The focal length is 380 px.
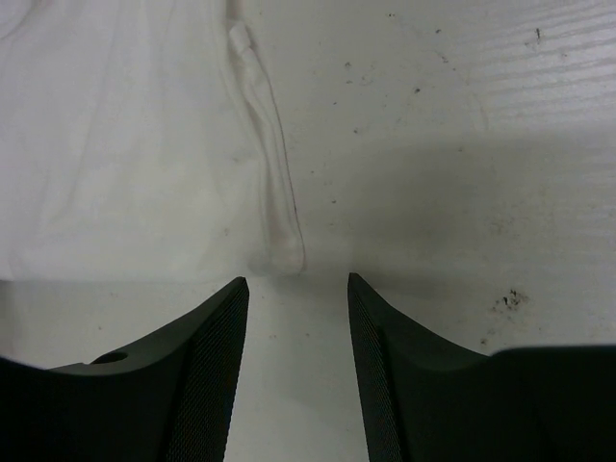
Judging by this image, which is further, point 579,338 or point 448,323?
point 448,323

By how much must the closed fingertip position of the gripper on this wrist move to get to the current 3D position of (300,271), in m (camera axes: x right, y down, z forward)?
(0.001, -0.003, 0.015)

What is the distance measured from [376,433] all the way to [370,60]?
0.114 metres

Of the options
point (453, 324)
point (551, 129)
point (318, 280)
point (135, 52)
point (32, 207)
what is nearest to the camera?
point (551, 129)

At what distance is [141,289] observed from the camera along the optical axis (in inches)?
9.04

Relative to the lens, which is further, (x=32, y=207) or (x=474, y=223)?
(x=32, y=207)

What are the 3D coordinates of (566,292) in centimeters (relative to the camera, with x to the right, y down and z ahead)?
(7.8, 1.8, 11.4)

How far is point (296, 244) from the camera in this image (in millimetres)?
162

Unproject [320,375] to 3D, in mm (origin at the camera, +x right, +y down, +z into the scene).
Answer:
(5, 64, 172)

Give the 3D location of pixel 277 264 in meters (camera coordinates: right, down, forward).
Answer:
(-0.014, 0.013, 0.170)

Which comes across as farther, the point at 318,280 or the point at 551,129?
the point at 318,280

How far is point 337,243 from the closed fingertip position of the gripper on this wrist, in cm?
2.2

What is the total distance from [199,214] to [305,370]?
0.300ft

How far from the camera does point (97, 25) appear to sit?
198 mm

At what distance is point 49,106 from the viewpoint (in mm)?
239

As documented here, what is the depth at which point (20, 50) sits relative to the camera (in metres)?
0.242

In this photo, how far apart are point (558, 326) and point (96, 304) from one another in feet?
0.888

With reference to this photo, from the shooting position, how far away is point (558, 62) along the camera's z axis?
0.337 ft

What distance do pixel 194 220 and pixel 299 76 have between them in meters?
0.090

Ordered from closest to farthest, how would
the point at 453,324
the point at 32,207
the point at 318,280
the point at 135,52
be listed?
the point at 453,324
the point at 318,280
the point at 135,52
the point at 32,207

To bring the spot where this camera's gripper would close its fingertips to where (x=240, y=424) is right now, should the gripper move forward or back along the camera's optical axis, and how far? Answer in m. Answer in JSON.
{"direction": "forward", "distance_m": 0.061}

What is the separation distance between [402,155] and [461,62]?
33 mm

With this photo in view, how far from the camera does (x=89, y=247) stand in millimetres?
252

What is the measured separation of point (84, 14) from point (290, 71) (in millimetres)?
139

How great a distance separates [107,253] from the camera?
0.241 m

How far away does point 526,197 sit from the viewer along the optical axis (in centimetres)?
11.4

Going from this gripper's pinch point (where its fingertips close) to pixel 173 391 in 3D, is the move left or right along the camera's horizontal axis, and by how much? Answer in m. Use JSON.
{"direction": "left", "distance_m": 0.021}
